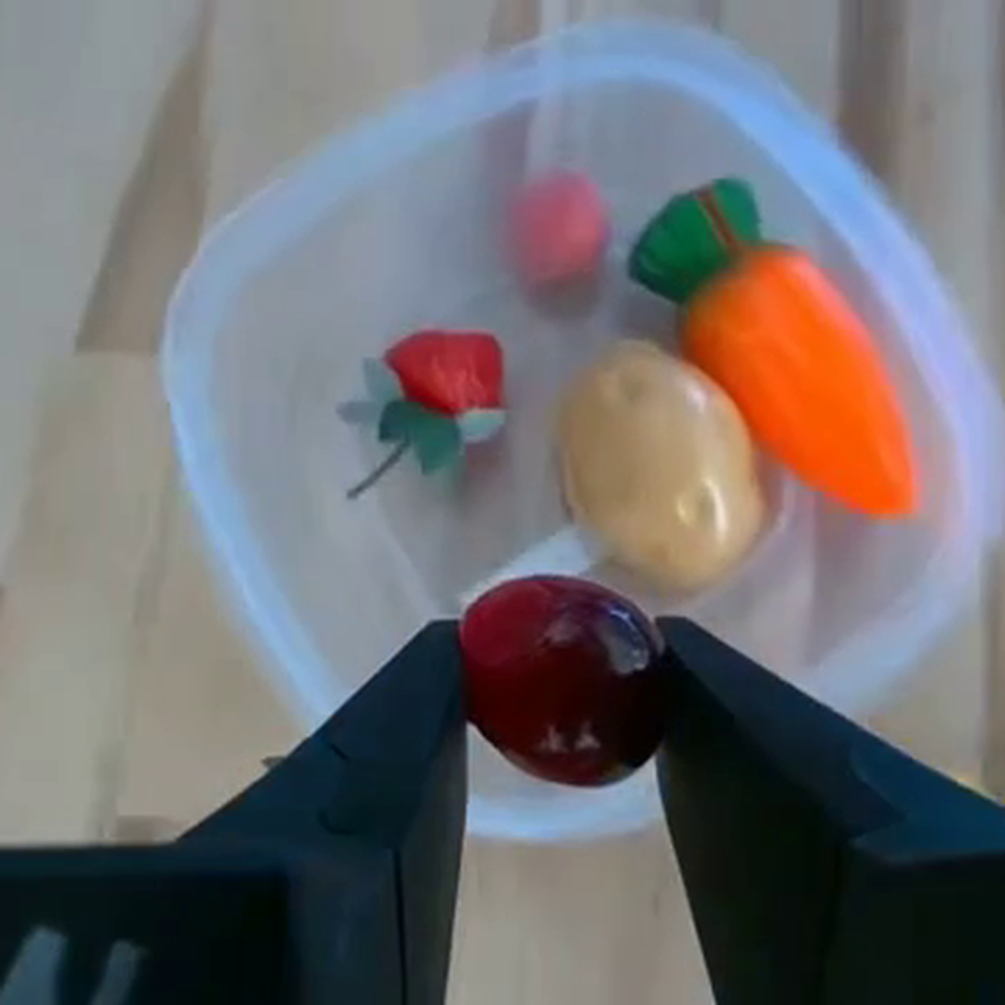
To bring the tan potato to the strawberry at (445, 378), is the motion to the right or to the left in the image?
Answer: Left.
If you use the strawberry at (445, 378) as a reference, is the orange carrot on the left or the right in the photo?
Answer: Right.
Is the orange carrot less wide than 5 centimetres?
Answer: Yep.
